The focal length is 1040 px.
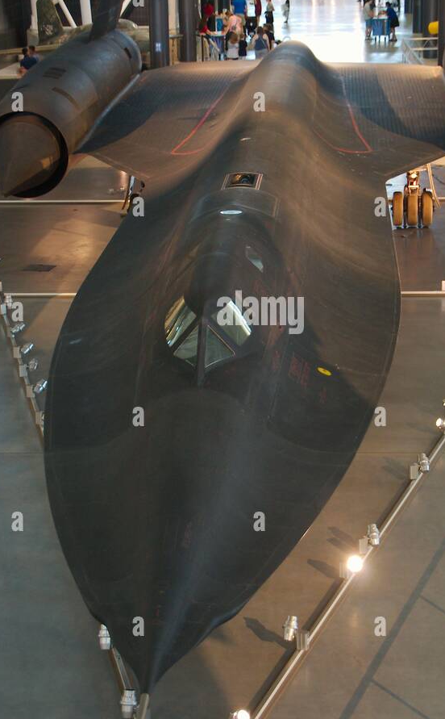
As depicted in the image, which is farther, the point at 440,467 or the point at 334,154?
the point at 334,154

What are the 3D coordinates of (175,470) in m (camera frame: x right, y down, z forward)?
(-0.23, 0.54, 5.06)

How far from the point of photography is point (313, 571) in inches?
255

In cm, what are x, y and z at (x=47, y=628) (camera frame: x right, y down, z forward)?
(-101, 155, 606)

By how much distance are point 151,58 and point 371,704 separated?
48.5ft

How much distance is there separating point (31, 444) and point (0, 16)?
73.1 feet

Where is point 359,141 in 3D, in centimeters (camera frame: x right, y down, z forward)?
(148, -235, 1114)

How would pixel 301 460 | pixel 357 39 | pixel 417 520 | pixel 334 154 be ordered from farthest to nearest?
1. pixel 357 39
2. pixel 334 154
3. pixel 417 520
4. pixel 301 460

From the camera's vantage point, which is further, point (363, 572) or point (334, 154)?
point (334, 154)

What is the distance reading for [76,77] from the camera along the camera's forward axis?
11.7 metres

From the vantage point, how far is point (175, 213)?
8823mm

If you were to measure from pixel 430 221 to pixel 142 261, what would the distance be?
6.21m

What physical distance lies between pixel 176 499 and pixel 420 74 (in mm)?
10071

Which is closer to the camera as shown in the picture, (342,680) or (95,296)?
(342,680)

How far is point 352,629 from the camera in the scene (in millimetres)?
5924

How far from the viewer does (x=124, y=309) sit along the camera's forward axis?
24.2ft

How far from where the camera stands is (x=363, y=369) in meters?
6.57

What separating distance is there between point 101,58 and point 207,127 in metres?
1.95

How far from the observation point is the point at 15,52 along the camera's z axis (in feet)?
93.1

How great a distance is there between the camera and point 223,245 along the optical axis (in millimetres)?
6451

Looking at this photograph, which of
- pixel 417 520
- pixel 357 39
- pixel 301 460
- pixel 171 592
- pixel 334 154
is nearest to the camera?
pixel 171 592

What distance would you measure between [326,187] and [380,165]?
136 centimetres

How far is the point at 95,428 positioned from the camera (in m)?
5.95
